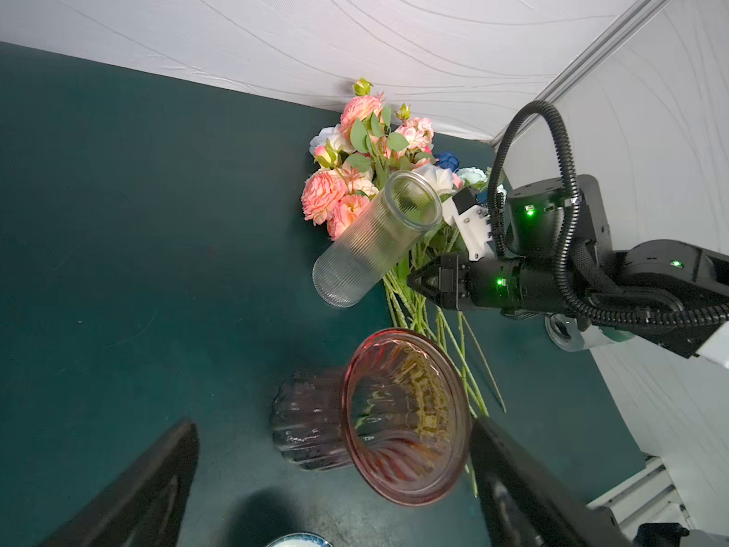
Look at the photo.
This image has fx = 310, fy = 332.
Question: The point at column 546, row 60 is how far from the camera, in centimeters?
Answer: 67.9 centimeters

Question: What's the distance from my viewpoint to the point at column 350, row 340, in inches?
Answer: 17.2 inches

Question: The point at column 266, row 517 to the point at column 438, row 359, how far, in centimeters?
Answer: 25.2 centimeters

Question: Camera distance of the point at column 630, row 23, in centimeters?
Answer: 63.0 centimeters

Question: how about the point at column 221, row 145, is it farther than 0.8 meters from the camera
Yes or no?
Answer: no

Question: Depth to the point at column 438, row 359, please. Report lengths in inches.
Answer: 9.0 inches

